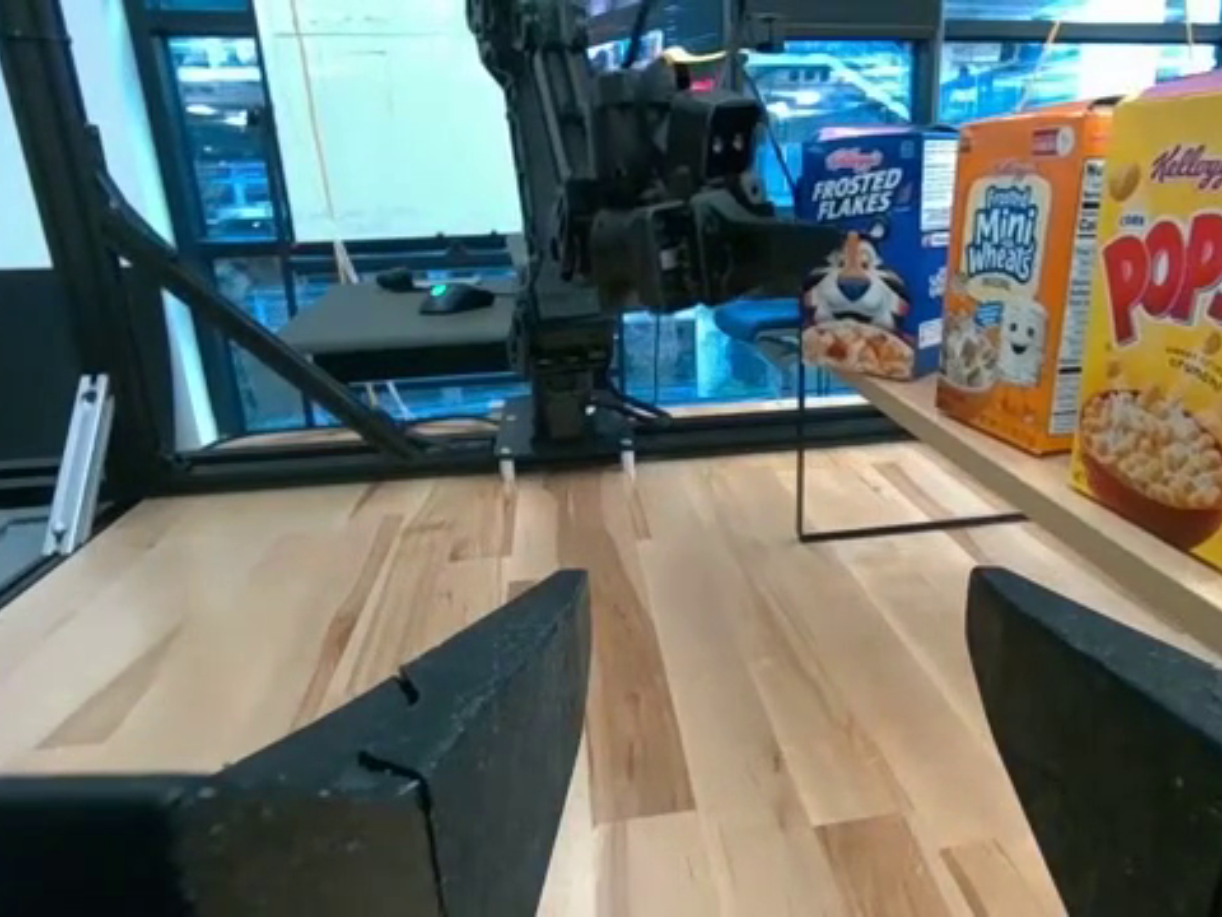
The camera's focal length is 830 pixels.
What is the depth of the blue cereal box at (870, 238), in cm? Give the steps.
Actual size ≈ 12.3 cm
Opposite edges: (860, 370), (880, 129)
Size in pixels = √((880 − 860)² + (370 − 129)²) = 242 px
Depth = focal length × actual size ÷ size in pixels = 830 × 12.3 ÷ 242 = 42.2 cm
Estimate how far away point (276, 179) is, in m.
3.275
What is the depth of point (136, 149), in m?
3.270
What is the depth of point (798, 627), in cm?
48.4
